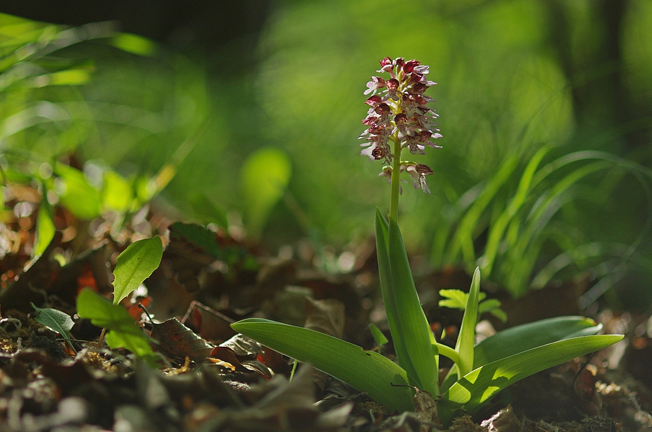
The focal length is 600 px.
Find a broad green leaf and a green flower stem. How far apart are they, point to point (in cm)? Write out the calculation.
Broad green leaf: at (514, 372), depth ≈ 41.3 cm
Green flower stem: at (395, 179), depth ≈ 41.9 cm
Offset in the image plane ≈ 15.7 cm
Depth offset = 41.9 − 41.3 = 0.6 cm
Straight-line distance = √(offset in the image plane² + depth offset²) = √(15.7² + 0.6²) = 15.7 cm
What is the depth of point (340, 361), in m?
0.414
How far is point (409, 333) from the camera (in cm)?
42.5
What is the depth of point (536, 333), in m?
0.470
